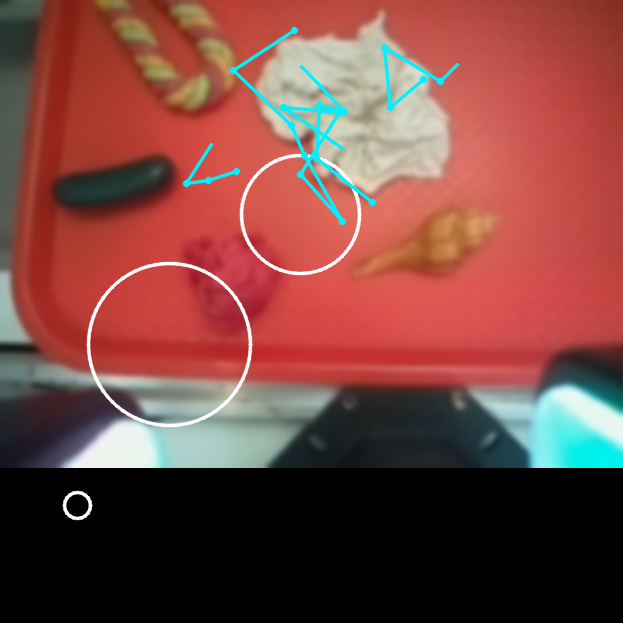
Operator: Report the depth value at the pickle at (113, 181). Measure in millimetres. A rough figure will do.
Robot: Close to 267 mm.
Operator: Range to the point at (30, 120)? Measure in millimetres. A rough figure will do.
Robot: Its depth is about 282 mm.
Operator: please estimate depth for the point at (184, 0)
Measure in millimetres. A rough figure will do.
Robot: Maybe 285 mm.
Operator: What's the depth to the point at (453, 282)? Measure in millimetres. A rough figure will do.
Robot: Roughly 264 mm.
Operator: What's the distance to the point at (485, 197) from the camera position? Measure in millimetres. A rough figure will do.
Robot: I'd estimate 266 mm.
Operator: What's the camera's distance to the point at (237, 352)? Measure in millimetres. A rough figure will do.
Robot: Approximately 265 mm.
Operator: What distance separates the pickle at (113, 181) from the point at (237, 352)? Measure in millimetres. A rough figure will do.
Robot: The distance is about 111 mm.
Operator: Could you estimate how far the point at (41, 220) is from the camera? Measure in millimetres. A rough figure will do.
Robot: About 278 mm.
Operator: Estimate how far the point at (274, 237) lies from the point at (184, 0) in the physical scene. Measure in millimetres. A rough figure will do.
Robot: That's roughly 146 mm.
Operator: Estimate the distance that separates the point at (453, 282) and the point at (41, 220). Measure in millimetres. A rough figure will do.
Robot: Close to 228 mm.
